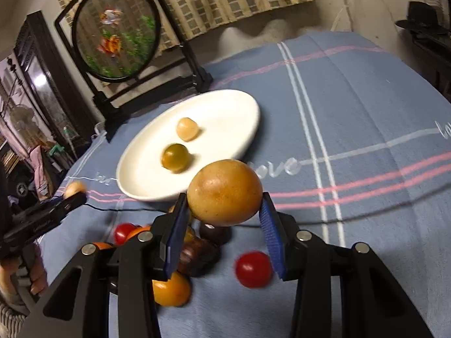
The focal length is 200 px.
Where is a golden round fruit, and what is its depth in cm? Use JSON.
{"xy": [225, 192], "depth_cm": 10.2}
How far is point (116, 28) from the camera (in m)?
0.407
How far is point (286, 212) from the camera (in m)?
0.176
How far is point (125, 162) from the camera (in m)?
0.335
